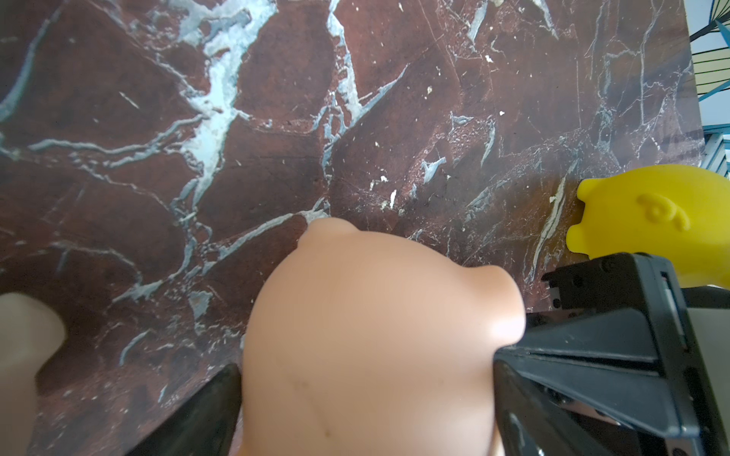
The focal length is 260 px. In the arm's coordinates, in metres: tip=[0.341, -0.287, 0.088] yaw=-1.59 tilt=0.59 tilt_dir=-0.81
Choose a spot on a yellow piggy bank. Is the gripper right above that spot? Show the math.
Yellow piggy bank: at (657, 209)
Spot straight below the gripper: (364, 371)
Gap right in the picture ~ 0.246 m
Gap up in the picture ~ 0.054 m
Picture right, in the arm's axes = (cos(yaw), sin(yaw)) = (cos(-1.59), sin(-1.59)) = (-0.019, -1.000)
Picture up, in the arm's axes = (-sin(yaw), cos(yaw)) = (1.000, -0.019)
Move = gap right * picture right + gap up * picture up = 0.246 * (-0.019, -1.000) + 0.054 * (1.000, -0.019) = (0.049, -0.247) m
Goal = tip + move = (0.341, -0.287) + (0.049, -0.247) = (0.390, -0.534) m
Distance to move = sqrt(0.049**2 + (-0.247)**2) = 0.252 m
Lined up (within 0.02 m)? 0.252 >= 0.02, so no
